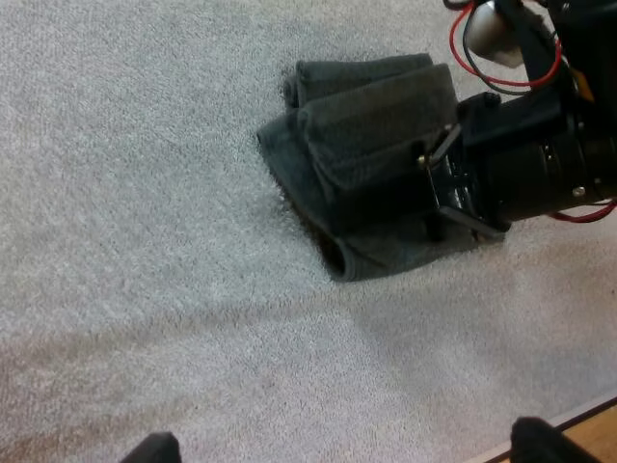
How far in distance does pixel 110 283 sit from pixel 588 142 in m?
0.24

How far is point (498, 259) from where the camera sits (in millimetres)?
443

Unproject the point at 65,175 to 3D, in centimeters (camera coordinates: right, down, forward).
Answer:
(-13.5, -3.5, 31.2)

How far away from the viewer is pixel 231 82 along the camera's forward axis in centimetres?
37.0

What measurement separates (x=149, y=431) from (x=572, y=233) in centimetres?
36.3

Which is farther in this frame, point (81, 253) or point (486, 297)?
point (486, 297)

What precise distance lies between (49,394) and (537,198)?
0.831ft

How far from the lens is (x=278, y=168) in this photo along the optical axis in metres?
0.37

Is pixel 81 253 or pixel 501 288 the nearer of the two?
pixel 81 253

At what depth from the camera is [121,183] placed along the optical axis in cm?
32.5

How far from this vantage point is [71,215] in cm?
30.9

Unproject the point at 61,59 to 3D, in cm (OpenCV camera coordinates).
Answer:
(-14.2, -10.0, 32.4)

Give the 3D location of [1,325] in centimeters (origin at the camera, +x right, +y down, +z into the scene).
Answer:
(-15.3, 4.0, 28.4)

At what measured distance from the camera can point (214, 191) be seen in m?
0.35

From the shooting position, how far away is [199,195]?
34.4cm

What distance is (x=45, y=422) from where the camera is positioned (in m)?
0.28

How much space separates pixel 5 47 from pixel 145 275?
140mm

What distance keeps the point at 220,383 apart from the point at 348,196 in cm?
12.8

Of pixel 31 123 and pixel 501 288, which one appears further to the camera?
pixel 501 288

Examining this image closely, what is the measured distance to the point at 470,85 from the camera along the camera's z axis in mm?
471

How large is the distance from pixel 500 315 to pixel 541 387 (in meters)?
0.06
